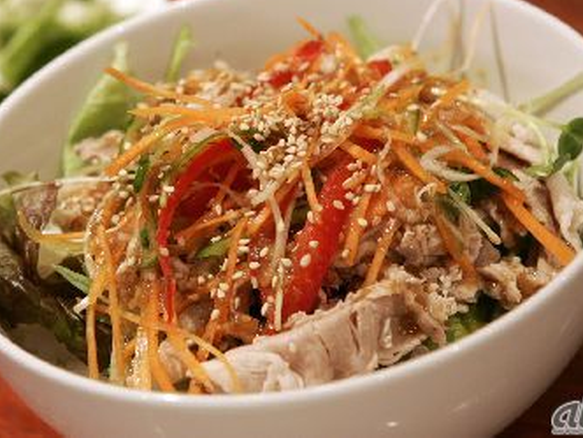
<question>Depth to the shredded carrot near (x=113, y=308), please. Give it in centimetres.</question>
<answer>It's about 34cm away.</answer>
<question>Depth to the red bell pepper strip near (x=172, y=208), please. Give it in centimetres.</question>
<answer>It's about 35cm away.</answer>
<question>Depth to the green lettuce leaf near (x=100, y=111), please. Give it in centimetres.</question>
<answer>It's about 40cm away.</answer>
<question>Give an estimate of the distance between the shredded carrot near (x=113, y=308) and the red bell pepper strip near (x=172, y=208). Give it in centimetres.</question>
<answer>It's about 3cm.</answer>
